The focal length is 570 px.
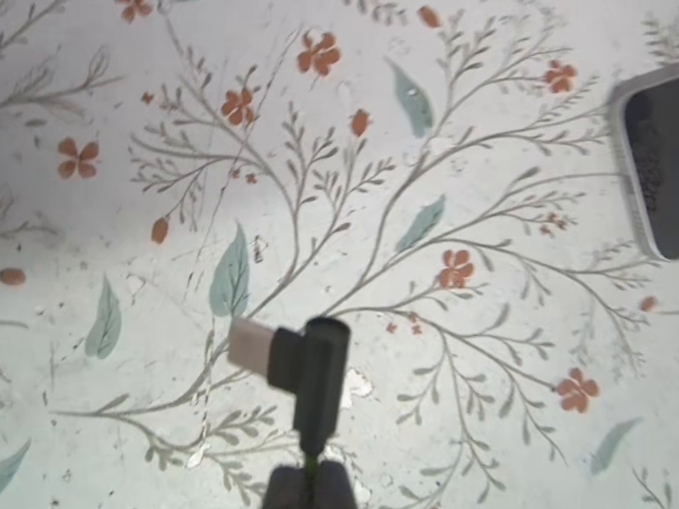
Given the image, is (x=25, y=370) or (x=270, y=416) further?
(x=270, y=416)

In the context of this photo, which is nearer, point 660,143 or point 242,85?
point 242,85

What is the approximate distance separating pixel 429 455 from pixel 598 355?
0.265ft

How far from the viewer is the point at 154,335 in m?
0.199

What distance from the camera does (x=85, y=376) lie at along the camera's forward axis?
196 mm

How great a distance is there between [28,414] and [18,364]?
16 mm

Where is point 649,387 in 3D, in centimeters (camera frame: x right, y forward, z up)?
(13.0, 25.2, -5.0)

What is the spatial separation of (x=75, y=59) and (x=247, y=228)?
0.258ft

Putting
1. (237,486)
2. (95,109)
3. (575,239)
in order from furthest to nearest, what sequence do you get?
(575,239) > (237,486) > (95,109)

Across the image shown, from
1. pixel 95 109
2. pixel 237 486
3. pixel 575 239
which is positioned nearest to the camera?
pixel 95 109

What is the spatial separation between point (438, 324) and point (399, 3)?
11.6cm

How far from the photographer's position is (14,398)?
19.1cm

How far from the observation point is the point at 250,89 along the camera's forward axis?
19.7 centimetres

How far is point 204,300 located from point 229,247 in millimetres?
19

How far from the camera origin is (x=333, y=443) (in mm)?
219

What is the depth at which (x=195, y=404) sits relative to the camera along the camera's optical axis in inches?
8.09

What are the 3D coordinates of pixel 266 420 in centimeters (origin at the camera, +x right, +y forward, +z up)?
(-2.7, 21.2, -5.4)

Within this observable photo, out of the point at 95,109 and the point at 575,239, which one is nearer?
the point at 95,109

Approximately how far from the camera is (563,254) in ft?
0.773

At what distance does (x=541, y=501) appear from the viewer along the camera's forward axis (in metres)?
0.245

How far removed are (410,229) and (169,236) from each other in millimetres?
88

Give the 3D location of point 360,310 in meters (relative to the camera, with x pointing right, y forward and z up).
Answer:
(0.007, 0.217, -0.018)

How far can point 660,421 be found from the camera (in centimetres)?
25.6
